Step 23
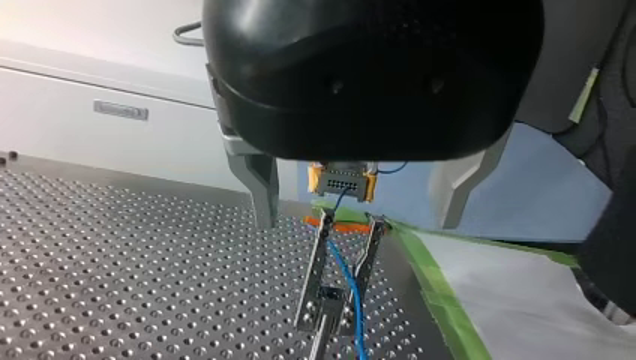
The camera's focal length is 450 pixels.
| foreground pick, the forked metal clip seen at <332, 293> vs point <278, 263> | The forked metal clip seen at <332, 293> |
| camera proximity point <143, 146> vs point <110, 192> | Point <110, 192> |
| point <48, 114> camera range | 40.9 inches |
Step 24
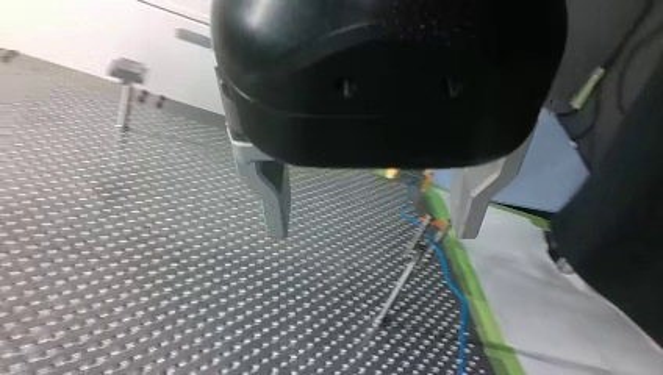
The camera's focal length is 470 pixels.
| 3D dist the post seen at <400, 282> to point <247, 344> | 7.5 inches |
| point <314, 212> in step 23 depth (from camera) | 26.4 inches |
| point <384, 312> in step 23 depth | 18.1 inches |
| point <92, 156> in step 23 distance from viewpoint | 42.6 inches |
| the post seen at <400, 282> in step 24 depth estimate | 22.3 inches |
